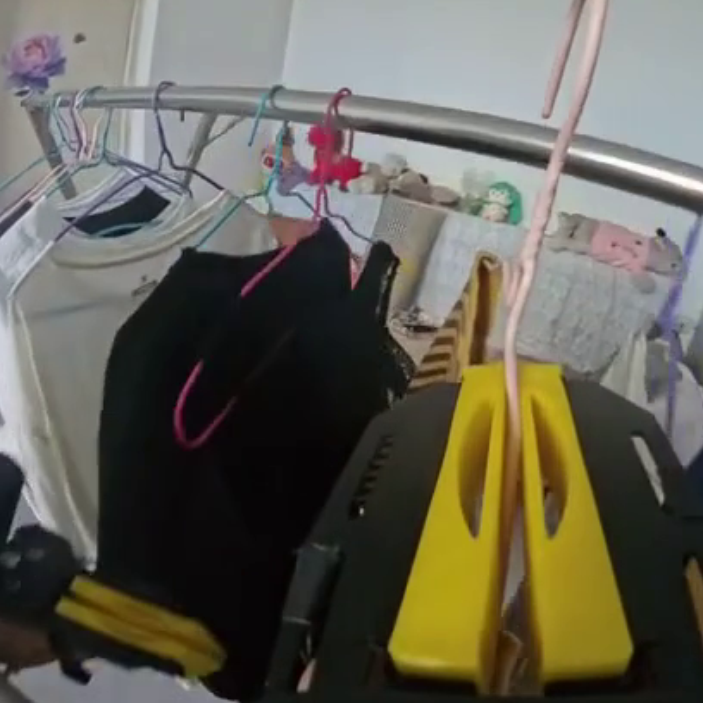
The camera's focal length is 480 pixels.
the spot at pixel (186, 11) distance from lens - 1.68 m
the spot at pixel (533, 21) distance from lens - 1.65 m
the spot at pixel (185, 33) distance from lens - 1.73 m
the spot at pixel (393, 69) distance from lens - 2.01 m
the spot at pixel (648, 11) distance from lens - 1.41 m
